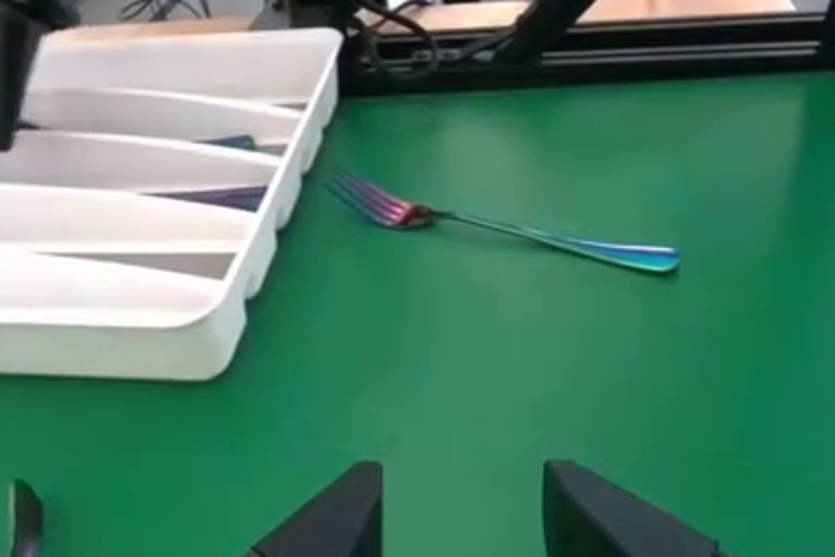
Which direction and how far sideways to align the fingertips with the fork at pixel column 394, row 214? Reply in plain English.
About 1.9 centimeters left.
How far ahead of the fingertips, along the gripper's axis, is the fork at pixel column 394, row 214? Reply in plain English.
It's 31.6 centimeters.
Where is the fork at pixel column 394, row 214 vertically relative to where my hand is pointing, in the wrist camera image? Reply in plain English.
It's 0.5 centimeters up.
